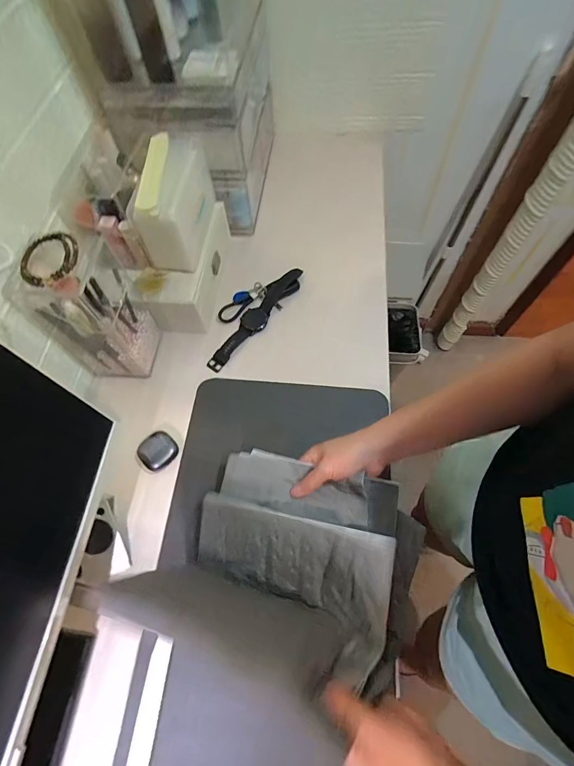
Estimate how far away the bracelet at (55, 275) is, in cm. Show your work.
Edge pixels: (20, 259), (78, 259)
Actual span ≈ 6.6 cm
Span in pixels = 78 - 20 = 58 px
Focal length ≈ 360 px
Depth = focal length · actual span / span in pixels = 360 · 6.6 / 58 = 41.0 cm
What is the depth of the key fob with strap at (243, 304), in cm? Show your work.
Edge pixels: (218, 320), (263, 285)
Actual span ≈ 9.8 cm
Span in pixels = √((263 - 218)² + (320 - 285)²) = 57 px
Depth = focal length · actual span / span in pixels = 360 · 9.8 / 57 = 61.9 cm
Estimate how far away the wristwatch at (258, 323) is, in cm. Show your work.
Edge pixels: (298, 268), (207, 367)
Actual span ≈ 23.2 cm
Span in pixels = √((298 - 207)² + (367 - 268)²) = 134 px
Depth = focal length · actual span / span in pixels = 360 · 23.2 / 134 = 62.3 cm
